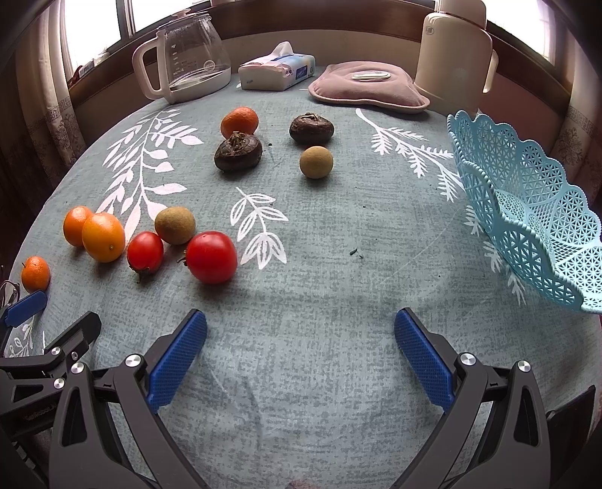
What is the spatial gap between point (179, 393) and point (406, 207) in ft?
0.599

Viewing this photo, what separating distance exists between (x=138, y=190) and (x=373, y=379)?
248 mm

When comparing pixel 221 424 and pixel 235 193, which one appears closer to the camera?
pixel 221 424

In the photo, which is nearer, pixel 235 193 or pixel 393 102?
pixel 235 193

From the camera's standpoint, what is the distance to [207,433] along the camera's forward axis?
0.242ft

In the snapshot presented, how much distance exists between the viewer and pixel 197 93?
350 millimetres

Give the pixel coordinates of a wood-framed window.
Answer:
[94, 22]

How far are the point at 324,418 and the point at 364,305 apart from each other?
0.198 feet

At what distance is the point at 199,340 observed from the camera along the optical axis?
9.9cm

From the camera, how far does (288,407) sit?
0.084 m

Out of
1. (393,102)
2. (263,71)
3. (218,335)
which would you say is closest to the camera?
(218,335)

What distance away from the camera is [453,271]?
120 mm

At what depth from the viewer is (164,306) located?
0.115 metres

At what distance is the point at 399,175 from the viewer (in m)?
0.173

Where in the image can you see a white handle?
(142,67)

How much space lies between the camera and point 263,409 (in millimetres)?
83

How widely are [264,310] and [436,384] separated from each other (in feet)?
0.289

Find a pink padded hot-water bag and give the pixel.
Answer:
[369,88]

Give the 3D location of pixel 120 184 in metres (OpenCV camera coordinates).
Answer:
(-0.202, -0.070, 0.198)

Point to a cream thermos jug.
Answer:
[453, 56]

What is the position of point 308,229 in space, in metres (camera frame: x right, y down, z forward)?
(0.006, -0.011, 0.145)
